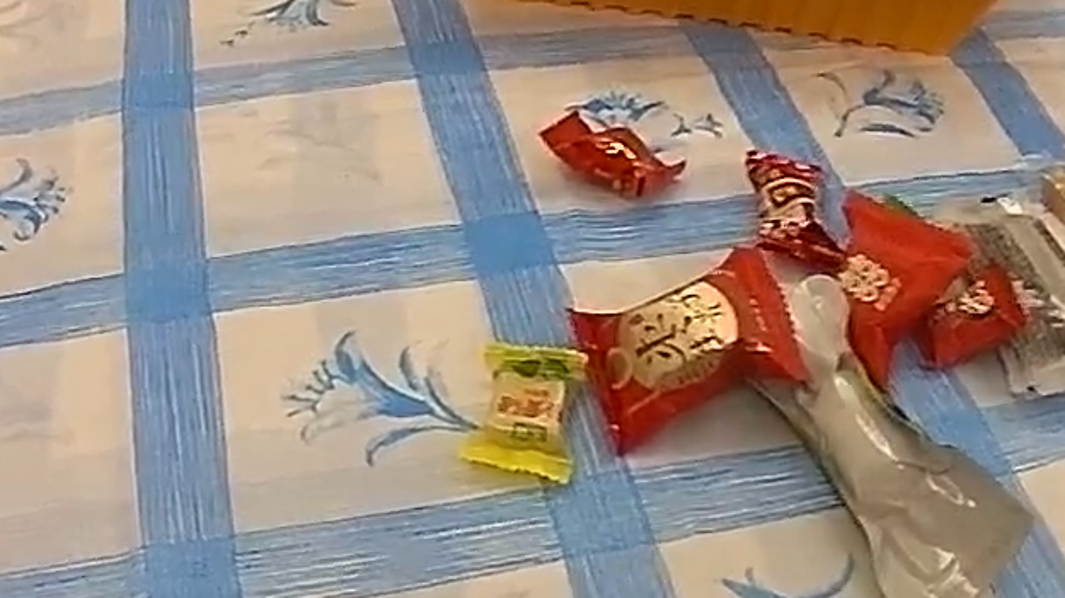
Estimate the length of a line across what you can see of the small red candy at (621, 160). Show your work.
Physical size ≈ 5.1 cm
Edge pixels: (543, 126), (671, 182)
Size in pixels = √((671 − 543)² + (182 − 126)²) = 140 px
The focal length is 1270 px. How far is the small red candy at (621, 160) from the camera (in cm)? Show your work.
Depth = focal length × physical size / size in pixels = 1270 × 5.1 / 140 = 46.3 cm
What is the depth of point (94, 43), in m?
0.493
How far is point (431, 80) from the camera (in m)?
0.496
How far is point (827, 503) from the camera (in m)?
0.384
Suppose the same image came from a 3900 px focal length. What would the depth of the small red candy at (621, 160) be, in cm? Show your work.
Depth = focal length × physical size / size in pixels = 3900 × 5.1 / 140 = 142.1 cm
